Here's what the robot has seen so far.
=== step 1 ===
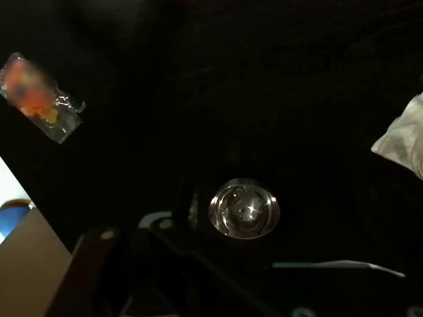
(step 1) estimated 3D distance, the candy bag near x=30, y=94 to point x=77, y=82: 3.2 in
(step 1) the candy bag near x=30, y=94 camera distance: 20.9 in
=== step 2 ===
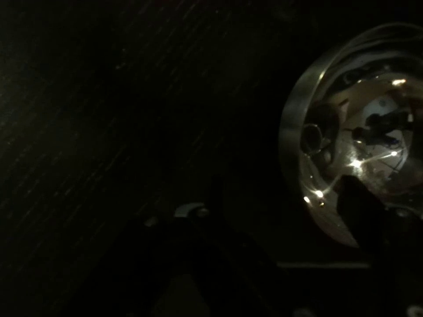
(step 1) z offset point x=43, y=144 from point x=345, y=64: 4.7 in
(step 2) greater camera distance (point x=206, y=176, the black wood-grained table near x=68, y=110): point x=206, y=176
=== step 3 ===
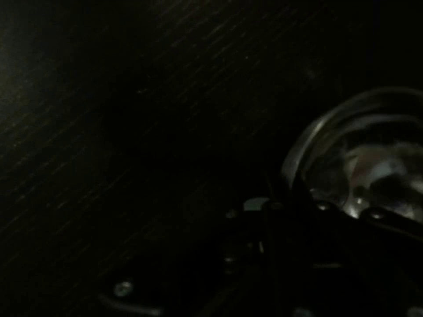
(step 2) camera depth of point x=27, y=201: 6.8 in
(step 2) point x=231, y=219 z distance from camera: 8.5 in
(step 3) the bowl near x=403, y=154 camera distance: 7.3 in
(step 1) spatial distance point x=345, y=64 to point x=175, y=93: 10.1 in
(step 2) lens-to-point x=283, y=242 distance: 9.3 in
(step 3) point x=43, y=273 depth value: 6.9 in
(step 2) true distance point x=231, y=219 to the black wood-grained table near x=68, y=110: 4.7 in
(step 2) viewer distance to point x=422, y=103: 7.6 in
